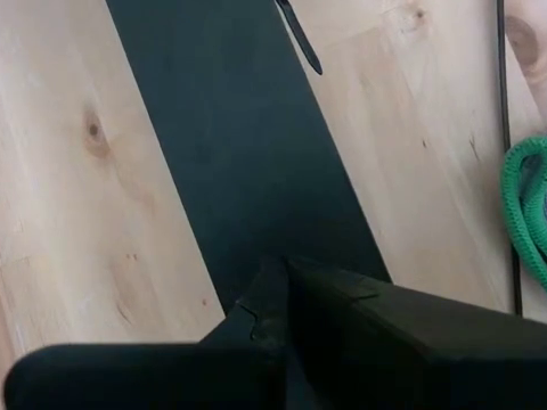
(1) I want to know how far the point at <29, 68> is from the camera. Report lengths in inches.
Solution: I'd estimate 6.4in.
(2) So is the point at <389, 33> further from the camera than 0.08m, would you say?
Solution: yes
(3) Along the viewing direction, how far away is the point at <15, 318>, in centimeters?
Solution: The camera is 16.4cm from the point at <15, 318>.
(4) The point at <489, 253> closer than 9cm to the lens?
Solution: no
